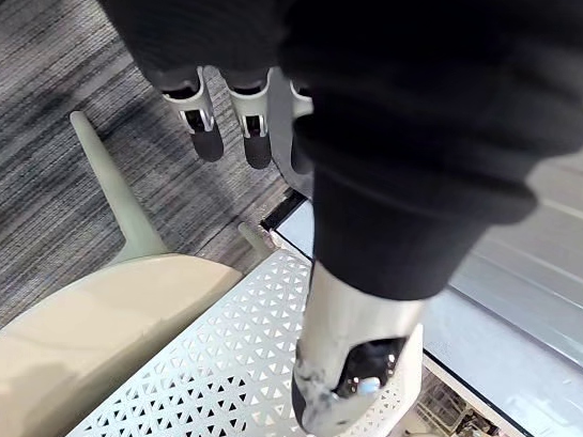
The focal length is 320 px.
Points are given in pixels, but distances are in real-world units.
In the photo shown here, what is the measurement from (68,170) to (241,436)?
0.535 m

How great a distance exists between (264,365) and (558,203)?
23.0 centimetres

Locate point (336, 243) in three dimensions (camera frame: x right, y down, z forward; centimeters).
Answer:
(0.8, 0.5, 6.0)

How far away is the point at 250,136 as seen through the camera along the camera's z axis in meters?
0.155

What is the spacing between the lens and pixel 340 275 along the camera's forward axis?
63mm

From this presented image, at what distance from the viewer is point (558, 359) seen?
0.405m

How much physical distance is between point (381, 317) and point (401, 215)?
0.081ft

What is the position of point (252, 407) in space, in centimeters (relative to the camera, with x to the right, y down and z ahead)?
(-2.6, 12.5, 20.7)

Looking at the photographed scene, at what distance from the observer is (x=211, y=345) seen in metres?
0.242

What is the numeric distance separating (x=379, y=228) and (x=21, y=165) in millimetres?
639

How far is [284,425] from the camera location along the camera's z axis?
0.195 meters

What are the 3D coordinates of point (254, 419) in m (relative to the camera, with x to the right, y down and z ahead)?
(-0.024, 0.130, 0.202)

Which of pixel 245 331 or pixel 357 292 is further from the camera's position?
pixel 245 331

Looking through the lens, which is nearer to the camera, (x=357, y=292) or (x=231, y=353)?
(x=357, y=292)

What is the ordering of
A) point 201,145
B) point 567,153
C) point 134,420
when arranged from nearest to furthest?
point 567,153, point 201,145, point 134,420

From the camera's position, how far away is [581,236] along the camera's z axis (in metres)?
0.226

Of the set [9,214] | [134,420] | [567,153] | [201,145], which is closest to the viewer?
[567,153]

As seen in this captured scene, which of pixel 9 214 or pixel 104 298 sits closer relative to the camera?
pixel 104 298

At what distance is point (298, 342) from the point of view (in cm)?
9.0

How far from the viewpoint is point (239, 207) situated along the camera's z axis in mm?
767

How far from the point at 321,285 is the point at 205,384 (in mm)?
199

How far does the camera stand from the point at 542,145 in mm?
46

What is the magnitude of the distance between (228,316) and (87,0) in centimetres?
52.5
